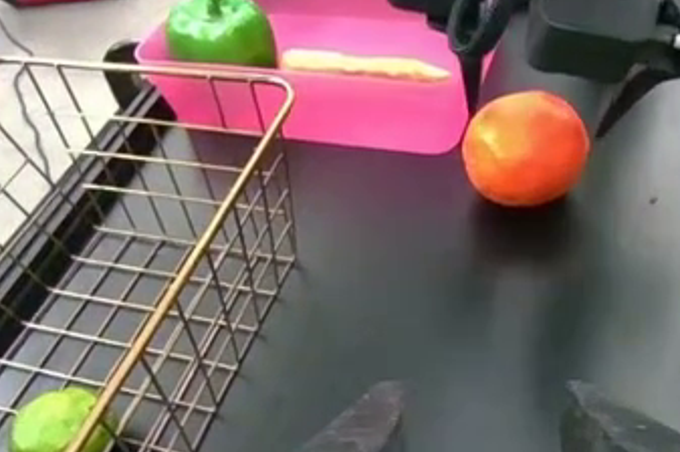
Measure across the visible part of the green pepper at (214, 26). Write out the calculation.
Physical size ≈ 7.5 cm
Edges: (168, 23), (271, 31)
Size in the image = √((271 - 168)² + (31 - 23)²) = 103 px
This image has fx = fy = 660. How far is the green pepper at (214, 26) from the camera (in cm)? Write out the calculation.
Distance = focal length · physical size / size in the image = 660 · 7.5 / 103 = 48.1 cm
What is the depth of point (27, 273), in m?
0.434
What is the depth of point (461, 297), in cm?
40.0
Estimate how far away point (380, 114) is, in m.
0.462
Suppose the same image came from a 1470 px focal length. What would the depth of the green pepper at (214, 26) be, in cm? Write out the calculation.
Distance = focal length · physical size / size in the image = 1470 · 7.5 / 103 = 107.0 cm
